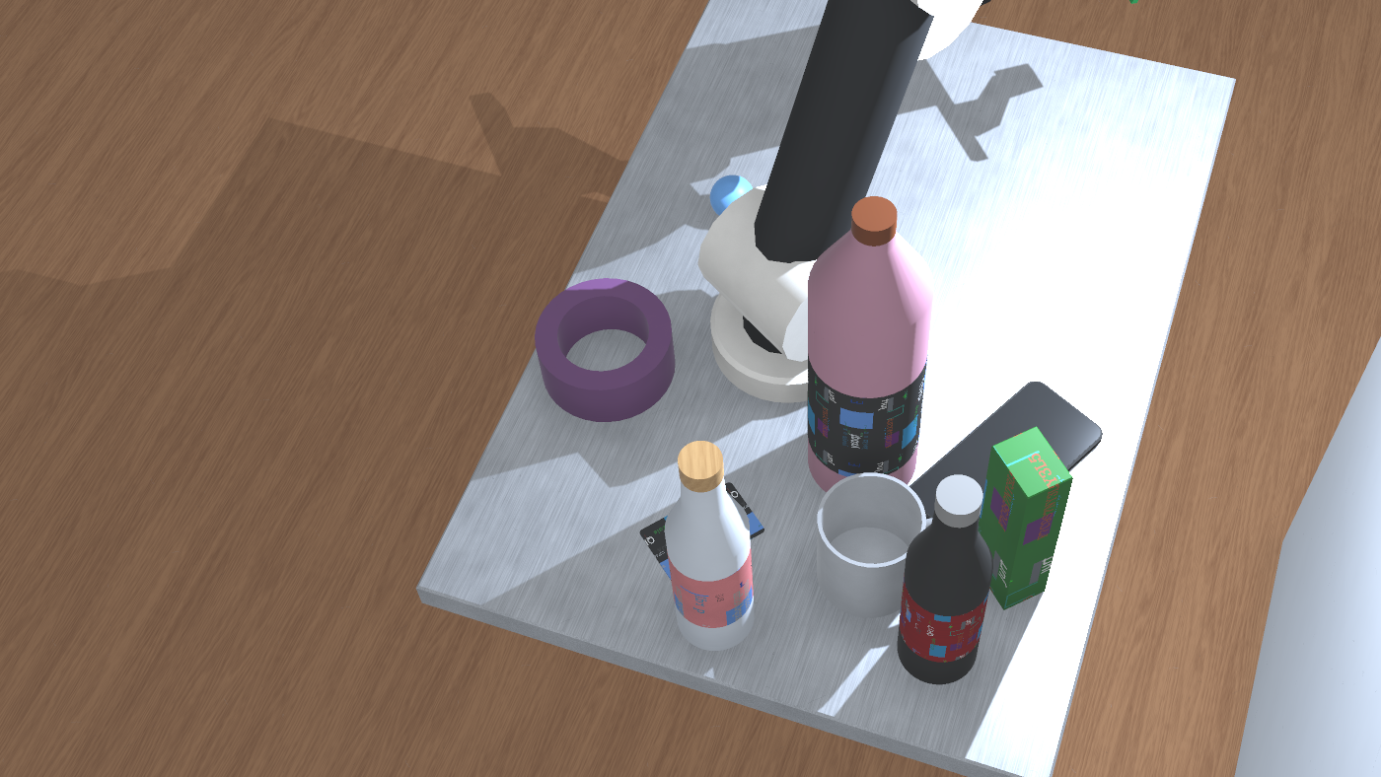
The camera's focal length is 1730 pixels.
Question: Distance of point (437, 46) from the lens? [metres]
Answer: 2.80

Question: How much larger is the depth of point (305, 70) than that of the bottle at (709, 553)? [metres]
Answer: 1.59

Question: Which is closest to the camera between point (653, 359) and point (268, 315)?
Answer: point (653, 359)

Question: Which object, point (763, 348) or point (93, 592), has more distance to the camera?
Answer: point (93, 592)

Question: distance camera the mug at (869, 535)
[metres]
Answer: 1.36

